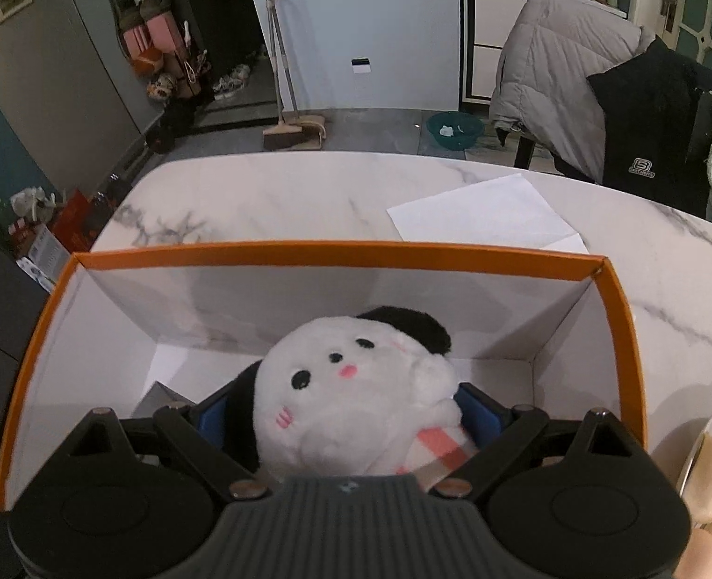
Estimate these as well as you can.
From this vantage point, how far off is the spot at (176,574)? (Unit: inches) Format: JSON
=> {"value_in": 1.2}
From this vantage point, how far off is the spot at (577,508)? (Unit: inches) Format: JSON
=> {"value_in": 1.7}
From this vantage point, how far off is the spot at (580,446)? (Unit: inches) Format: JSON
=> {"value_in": 2.5}
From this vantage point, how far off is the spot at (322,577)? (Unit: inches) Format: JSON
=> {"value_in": 1.3}
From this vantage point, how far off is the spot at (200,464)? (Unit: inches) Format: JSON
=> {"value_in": 2.4}
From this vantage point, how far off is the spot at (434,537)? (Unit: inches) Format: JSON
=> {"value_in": 1.6}
